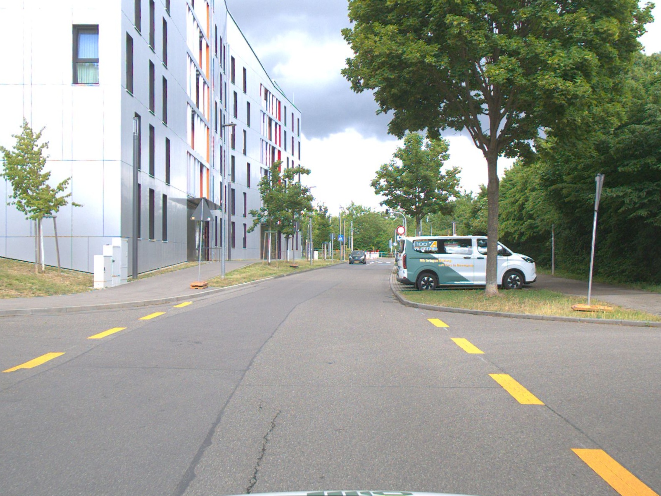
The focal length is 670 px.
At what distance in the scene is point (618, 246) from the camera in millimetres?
27830

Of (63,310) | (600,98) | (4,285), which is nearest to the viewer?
(63,310)

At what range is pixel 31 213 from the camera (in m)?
22.8

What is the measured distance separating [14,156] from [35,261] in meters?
5.09

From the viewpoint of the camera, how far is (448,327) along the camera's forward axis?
1273 centimetres

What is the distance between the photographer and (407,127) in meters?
19.9

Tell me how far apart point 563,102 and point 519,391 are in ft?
31.1

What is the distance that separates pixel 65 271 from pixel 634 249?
899 inches

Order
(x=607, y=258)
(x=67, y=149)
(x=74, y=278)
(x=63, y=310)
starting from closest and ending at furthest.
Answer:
(x=63, y=310) → (x=74, y=278) → (x=67, y=149) → (x=607, y=258)

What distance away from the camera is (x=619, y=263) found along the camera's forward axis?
1072 inches

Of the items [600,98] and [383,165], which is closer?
[600,98]

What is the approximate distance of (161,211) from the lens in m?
32.3

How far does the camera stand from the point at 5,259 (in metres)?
25.6

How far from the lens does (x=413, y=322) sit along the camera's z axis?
13.6 meters

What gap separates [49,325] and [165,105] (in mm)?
22353

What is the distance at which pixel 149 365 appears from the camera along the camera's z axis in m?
8.81

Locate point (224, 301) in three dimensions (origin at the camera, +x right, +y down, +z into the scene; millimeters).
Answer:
(-3148, 1502, 19805)

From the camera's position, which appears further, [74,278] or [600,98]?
[74,278]

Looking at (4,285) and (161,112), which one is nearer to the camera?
(4,285)

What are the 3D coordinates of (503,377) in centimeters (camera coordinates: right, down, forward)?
(208, 149, 806)

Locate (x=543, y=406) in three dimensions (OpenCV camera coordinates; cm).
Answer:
(210, 149, 661)

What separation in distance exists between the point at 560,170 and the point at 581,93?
13.8 metres

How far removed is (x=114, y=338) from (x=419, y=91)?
9.92m
